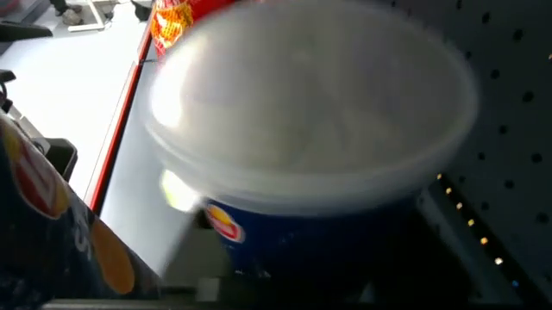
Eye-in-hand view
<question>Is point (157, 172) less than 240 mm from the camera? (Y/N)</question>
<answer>N.</answer>
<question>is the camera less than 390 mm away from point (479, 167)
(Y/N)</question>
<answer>Y.</answer>
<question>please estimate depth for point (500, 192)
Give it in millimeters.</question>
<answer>191</answer>
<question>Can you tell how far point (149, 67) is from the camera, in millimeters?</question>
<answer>459</answer>
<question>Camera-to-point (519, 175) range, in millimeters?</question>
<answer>177</answer>
